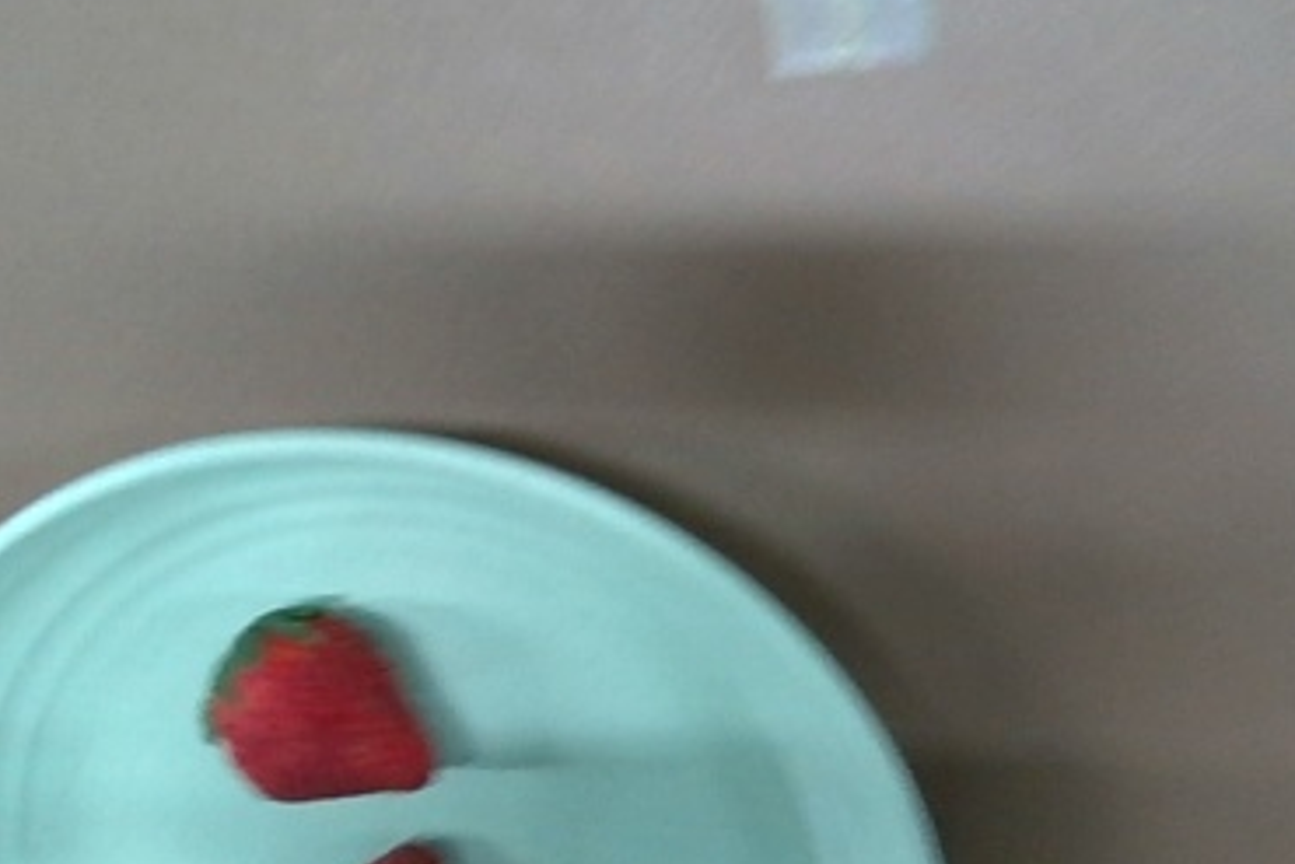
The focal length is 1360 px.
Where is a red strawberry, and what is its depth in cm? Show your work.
Location: (309, 711)
Edge pixels: (243, 630), (376, 788)
Size in the image = √((376 − 243)² + (788 − 630)²) = 207 px
Real size ≈ 3.5 cm
Depth = focal length × real size ÷ size in the image = 1360 × 3.5 ÷ 207 = 23.0 cm
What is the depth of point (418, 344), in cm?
22.3
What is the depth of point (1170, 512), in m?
0.22
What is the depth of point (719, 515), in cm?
22.8
